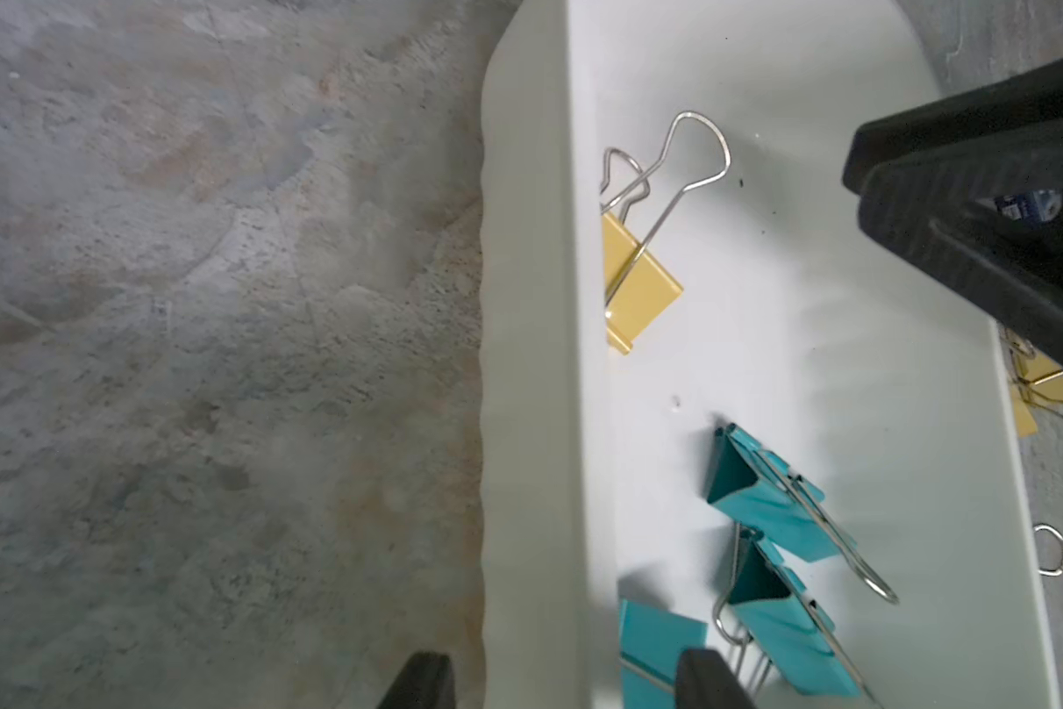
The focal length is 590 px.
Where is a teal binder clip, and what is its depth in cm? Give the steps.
Position in the image: (753, 490)
Edge pixels: (713, 457), (893, 589)
Size in the image = √((893 − 713)² + (589 − 457)²) = 223 px
True size ≈ 7.2 cm
Depth = focal length × true size ÷ size in the image = 590 × 7.2 ÷ 223 = 19.0 cm
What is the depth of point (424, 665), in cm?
9.1
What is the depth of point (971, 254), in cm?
13.8
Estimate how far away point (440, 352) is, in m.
0.149
